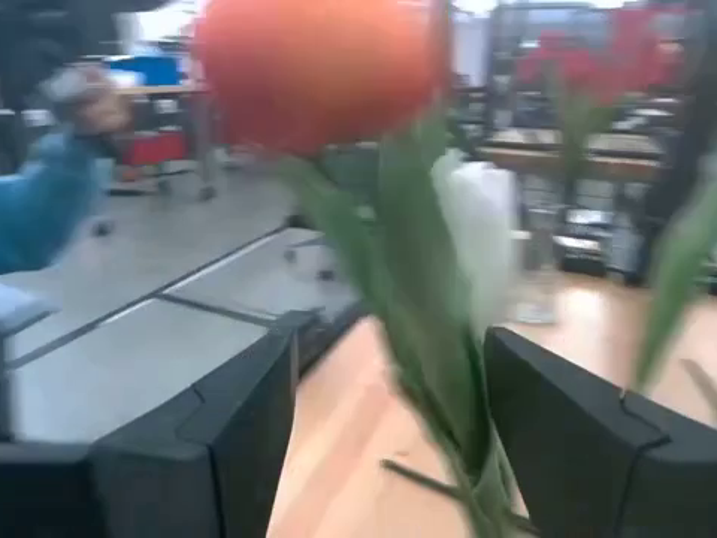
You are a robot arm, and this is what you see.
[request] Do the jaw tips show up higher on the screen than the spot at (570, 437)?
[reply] Yes
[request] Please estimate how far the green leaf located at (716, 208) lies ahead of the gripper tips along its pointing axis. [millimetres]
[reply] 33 millimetres
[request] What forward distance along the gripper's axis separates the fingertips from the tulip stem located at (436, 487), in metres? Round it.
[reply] 0.18 metres
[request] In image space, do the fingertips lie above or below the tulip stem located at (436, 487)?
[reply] Above
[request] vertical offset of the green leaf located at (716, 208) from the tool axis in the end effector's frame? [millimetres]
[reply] Up 24 millimetres
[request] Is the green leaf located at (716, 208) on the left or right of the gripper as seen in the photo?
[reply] Right
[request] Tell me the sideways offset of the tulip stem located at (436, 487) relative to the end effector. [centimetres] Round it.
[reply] Right 6 centimetres
